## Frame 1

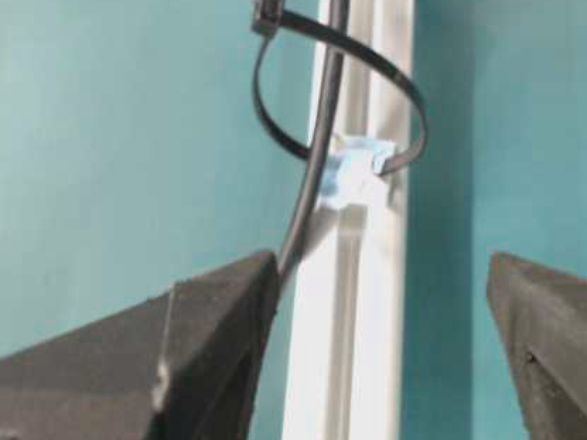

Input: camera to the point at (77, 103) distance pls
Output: ~32.6 centimetres.
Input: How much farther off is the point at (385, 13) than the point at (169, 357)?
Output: ~21.3 centimetres.
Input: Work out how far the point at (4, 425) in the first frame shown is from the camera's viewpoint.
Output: ~7.5 centimetres.
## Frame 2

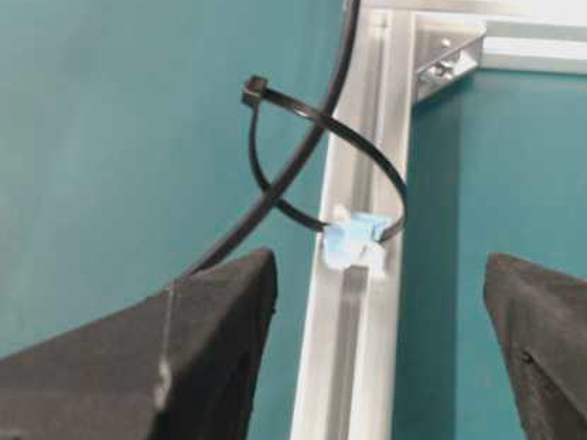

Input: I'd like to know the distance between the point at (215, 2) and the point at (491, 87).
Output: ~15.1 centimetres.
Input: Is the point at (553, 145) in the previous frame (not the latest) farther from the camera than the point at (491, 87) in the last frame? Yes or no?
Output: No.
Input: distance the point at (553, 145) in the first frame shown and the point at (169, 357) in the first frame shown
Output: ~22.7 centimetres.
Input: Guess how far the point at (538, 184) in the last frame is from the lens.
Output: ~35.8 centimetres.
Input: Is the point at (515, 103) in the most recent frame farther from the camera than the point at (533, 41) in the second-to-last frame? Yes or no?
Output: Yes.
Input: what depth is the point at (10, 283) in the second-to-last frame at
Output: ~29.2 centimetres.
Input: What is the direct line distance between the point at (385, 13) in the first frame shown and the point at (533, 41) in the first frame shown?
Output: ~5.3 centimetres.
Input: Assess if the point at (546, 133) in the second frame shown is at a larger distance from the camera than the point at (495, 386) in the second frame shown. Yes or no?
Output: Yes.
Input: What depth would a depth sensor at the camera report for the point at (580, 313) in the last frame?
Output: ~10.3 centimetres.
